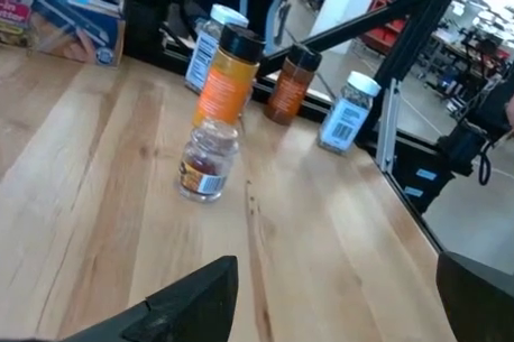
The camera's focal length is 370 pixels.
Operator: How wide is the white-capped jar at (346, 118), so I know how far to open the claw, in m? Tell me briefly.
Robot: The real-world width of the white-capped jar at (346, 118) is close to 0.045 m.
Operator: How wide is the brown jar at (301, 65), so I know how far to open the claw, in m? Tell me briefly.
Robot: The real-world width of the brown jar at (301, 65) is close to 0.042 m.
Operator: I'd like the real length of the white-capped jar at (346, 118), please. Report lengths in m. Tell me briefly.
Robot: In real life, the white-capped jar at (346, 118) is about 0.109 m long.
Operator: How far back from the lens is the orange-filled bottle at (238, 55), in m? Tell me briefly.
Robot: From where the picture was taken, the orange-filled bottle at (238, 55) is about 0.362 m away.
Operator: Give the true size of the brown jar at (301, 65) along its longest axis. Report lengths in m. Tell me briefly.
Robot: The maximum extent of the brown jar at (301, 65) is roughly 0.106 m.
